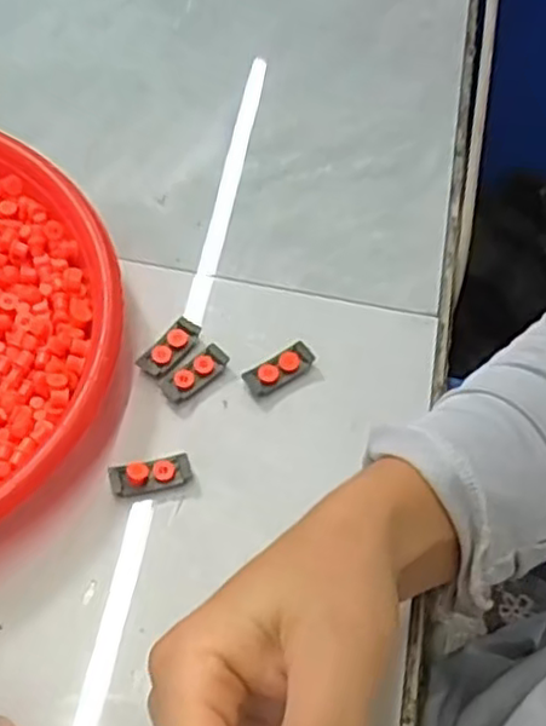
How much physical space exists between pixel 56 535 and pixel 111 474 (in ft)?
0.113

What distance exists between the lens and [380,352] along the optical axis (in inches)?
15.16

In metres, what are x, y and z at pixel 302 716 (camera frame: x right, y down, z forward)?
(0.007, 0.081, 0.167)

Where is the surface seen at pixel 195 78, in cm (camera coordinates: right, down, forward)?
(-4.8, -16.5, 48.9)

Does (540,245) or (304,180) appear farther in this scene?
(540,245)

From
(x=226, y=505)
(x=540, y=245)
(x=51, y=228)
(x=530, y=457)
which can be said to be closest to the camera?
(x=530, y=457)

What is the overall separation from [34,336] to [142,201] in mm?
114

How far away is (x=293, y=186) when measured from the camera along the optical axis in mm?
445

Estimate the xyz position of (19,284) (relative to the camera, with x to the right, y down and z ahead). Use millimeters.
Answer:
(-119, -35, 362)

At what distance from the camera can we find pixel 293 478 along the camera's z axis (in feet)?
1.112

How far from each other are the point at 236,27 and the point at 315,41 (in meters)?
0.051

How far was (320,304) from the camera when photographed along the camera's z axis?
397 mm

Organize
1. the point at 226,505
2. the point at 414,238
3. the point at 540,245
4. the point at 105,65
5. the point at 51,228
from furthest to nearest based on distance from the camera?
the point at 540,245 > the point at 105,65 > the point at 414,238 > the point at 51,228 > the point at 226,505

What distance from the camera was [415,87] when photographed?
0.502m

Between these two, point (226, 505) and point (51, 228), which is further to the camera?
point (51, 228)

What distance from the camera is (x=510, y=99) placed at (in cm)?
86.1

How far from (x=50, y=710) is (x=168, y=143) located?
0.313m

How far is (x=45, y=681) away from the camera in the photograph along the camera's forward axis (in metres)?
0.274

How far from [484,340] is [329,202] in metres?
0.453

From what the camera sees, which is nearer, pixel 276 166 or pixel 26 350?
pixel 26 350

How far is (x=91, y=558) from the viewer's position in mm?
305

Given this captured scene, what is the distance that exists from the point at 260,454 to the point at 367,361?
7.5 cm

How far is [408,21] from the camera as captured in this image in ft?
1.763
